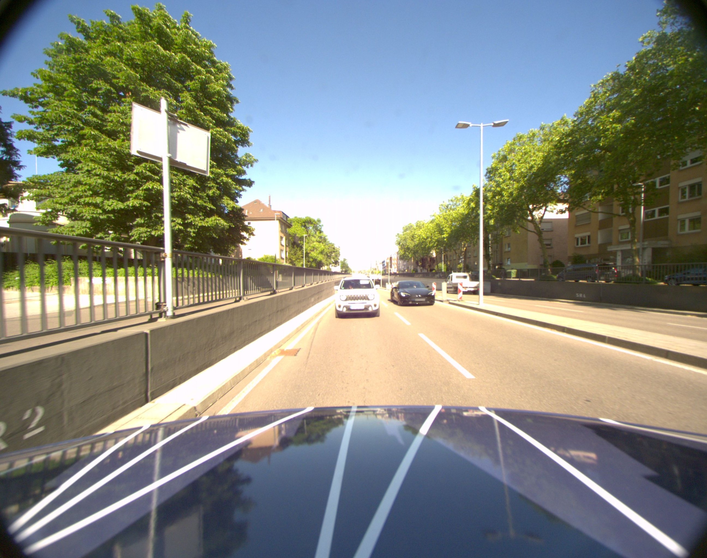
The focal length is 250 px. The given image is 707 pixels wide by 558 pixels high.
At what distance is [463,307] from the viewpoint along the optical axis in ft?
40.0

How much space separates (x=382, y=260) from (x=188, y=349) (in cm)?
5791

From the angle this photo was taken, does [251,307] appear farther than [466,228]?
No

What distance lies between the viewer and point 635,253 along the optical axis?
2022 cm

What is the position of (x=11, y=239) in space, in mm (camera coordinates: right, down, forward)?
(-34670, -4258, 25073)

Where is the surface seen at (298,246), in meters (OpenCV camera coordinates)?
(-12.87, -8.14, 56.65)

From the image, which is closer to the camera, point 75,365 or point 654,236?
point 75,365

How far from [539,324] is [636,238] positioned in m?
29.1

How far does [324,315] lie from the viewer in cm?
1192

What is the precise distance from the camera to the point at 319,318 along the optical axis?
10.9 metres

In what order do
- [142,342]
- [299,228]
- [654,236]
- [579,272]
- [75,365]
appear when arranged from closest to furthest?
[75,365] < [142,342] < [579,272] < [654,236] < [299,228]

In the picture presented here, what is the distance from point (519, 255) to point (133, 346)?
51018mm

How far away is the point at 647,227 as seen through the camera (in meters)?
24.0

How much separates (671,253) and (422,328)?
29.6 metres

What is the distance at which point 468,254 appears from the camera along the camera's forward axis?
6332 cm

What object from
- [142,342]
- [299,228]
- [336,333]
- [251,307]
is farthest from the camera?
[299,228]

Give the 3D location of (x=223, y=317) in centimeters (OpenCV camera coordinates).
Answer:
(-240, 66, 455)

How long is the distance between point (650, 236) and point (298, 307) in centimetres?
3377

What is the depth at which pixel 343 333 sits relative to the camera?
25.5 ft

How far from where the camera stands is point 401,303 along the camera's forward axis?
14.6 m

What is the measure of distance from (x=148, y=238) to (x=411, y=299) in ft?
43.2

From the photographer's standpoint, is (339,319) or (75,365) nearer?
(75,365)

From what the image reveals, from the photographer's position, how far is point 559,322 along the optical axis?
775 centimetres
